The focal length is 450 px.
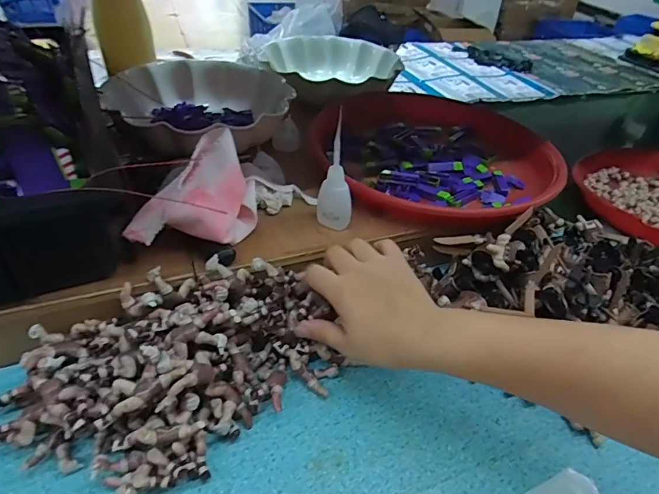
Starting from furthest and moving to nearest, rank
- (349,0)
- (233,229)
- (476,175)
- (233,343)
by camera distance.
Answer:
(349,0) → (476,175) → (233,229) → (233,343)

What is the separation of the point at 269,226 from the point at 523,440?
0.992 ft

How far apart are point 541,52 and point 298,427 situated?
117.4 centimetres

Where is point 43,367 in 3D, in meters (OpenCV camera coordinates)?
(-0.202, 0.086, 0.338)

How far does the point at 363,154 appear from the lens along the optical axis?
0.558 metres

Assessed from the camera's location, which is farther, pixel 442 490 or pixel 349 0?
pixel 349 0

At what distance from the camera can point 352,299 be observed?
34.2 centimetres

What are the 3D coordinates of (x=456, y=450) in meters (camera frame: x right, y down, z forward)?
(0.102, 0.163, 0.347)

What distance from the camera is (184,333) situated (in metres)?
0.339

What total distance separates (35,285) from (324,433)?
251 mm

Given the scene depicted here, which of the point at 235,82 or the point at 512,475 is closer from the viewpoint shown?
the point at 512,475

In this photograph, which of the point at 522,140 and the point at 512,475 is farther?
the point at 522,140

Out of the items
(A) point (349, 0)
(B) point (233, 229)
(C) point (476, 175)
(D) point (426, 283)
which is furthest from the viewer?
(A) point (349, 0)

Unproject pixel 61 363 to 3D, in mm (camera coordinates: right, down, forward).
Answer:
(-193, 85, 344)

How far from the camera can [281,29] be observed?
30.82 inches

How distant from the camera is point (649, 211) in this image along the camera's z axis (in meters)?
0.579

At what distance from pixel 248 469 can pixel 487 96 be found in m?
0.819

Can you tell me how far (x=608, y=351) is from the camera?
10.21 inches

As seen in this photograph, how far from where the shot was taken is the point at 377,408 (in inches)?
14.70

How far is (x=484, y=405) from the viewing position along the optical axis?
1.237ft

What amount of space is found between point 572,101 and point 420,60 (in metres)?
0.362

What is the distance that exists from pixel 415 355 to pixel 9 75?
434 millimetres

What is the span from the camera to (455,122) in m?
0.659
